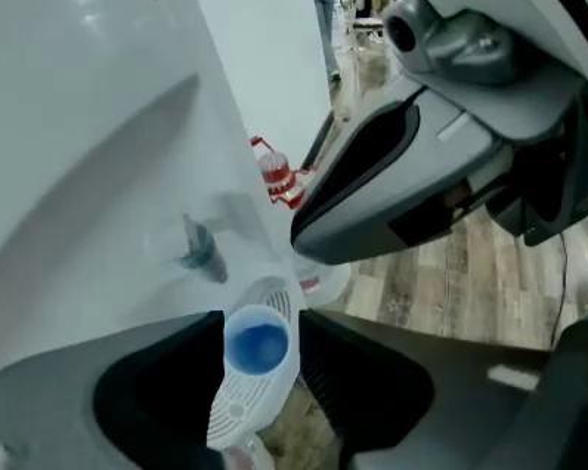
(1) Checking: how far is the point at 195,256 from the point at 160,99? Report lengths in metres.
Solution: roughly 0.083 m
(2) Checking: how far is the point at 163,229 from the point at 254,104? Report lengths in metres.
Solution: roughly 0.573 m
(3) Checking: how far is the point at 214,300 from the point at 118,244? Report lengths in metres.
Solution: roughly 0.127 m
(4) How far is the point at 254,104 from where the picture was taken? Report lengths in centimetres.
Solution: It's roughly 57.1 cm from the lens.
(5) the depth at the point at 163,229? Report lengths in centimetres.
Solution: 14.0 cm.
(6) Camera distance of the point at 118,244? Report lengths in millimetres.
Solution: Estimated at 110 mm.
